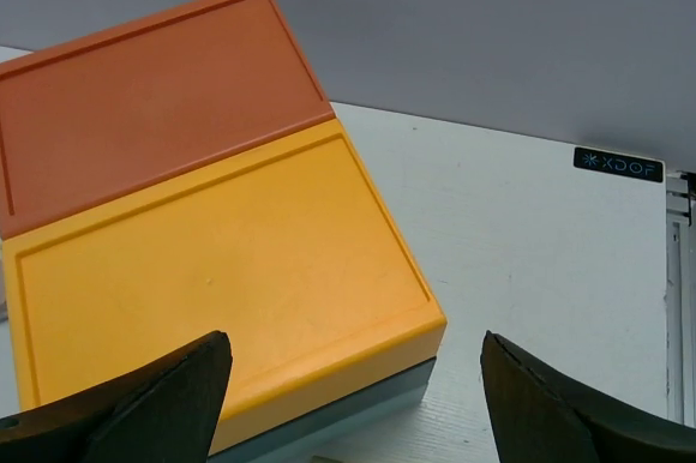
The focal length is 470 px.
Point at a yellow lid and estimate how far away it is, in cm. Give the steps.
Location: (271, 246)
Edge pixels: (16, 366), (394, 227)
Apparent size = √((394 − 16)² + (366 − 227)²) = 403 px
Real size ≈ 22.6 cm
Depth = focal length × real size / apparent size = 470 × 22.6 / 403 = 26.4 cm
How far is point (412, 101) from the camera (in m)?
0.611
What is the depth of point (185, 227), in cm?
29.3
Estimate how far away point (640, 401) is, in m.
0.472
